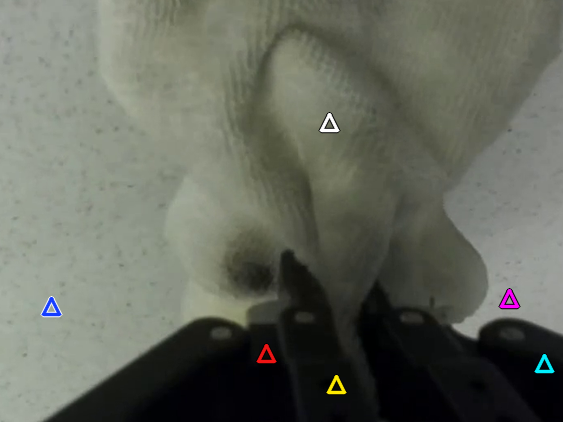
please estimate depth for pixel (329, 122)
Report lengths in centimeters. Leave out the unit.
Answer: 17.6
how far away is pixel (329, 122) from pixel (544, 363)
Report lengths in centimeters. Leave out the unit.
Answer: 8.7
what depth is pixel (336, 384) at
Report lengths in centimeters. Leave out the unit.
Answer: 9.9
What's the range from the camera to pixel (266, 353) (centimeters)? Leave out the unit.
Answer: 12.4
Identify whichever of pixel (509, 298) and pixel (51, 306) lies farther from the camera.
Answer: pixel (509, 298)
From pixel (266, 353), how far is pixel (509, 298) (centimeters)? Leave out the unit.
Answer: 26.4
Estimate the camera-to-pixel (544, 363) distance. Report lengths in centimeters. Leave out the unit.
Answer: 11.7
